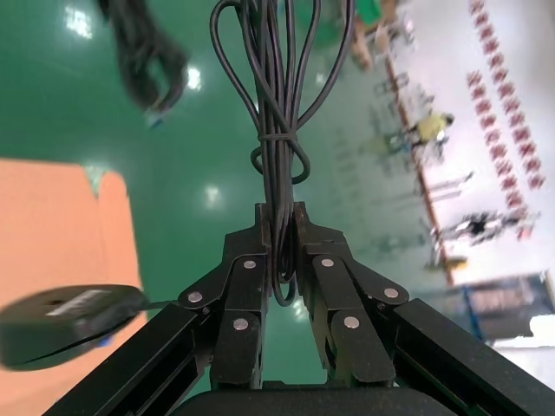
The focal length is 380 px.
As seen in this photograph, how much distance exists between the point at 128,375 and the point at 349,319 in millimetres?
50

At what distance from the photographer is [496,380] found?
7.4cm

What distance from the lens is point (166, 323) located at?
0.089 metres

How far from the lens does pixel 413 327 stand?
89mm

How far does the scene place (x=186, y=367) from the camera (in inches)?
3.54

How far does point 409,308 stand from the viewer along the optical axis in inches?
3.73

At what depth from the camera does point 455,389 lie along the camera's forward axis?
81mm

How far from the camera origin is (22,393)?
0.392 metres

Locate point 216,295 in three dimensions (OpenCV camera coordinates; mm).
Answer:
(-16, 23, 100)

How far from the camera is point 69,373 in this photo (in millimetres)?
439

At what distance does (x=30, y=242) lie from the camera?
429 millimetres

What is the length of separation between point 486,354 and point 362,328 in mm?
25

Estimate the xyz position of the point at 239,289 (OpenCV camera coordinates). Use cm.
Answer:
(-1.0, 2.2, 10.1)

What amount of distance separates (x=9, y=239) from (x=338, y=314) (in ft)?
1.486

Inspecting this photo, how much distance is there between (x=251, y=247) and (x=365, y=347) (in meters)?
0.054

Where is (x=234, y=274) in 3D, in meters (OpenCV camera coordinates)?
(-0.013, 0.019, 0.109)
